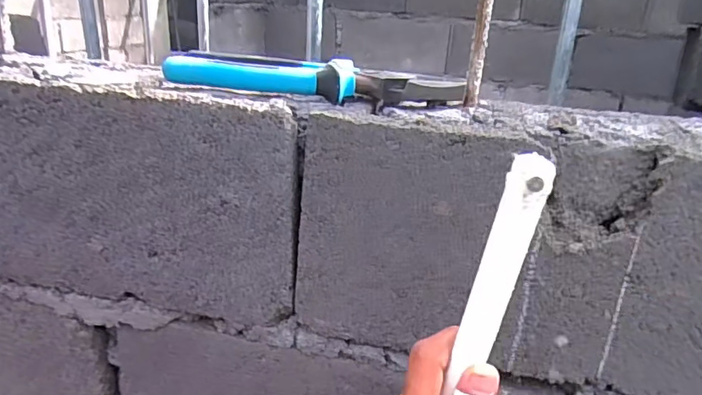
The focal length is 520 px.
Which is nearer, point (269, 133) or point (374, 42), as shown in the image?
point (269, 133)

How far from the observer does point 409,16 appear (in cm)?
194.6

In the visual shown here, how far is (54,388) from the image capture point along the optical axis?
20.97 inches

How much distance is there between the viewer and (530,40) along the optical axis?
73.31 inches

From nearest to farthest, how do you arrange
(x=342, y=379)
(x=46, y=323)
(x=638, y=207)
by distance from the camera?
1. (x=638, y=207)
2. (x=342, y=379)
3. (x=46, y=323)

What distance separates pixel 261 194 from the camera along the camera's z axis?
40.4cm

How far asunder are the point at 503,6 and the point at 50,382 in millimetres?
1791

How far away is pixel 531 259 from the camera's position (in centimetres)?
37.0

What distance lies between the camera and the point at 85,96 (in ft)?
1.35

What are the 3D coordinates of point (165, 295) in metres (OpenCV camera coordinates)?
(-0.161, 0.085, 0.460)

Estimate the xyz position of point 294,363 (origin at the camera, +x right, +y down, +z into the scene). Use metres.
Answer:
(-0.048, 0.143, 0.455)

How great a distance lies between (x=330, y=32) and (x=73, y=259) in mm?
1713

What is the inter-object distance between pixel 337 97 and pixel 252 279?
0.16 m

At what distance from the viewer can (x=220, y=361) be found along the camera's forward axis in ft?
1.56

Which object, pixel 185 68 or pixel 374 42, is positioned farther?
pixel 374 42

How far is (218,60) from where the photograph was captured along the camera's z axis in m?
0.41

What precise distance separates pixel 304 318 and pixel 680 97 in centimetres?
117.8

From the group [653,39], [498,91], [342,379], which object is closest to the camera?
[342,379]

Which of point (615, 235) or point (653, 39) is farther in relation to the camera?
point (653, 39)

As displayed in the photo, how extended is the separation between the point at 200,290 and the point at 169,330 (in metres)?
0.06

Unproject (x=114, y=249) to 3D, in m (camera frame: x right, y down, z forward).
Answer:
(-0.204, 0.045, 0.457)

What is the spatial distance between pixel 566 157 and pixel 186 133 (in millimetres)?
280

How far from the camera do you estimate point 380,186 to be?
0.38 metres
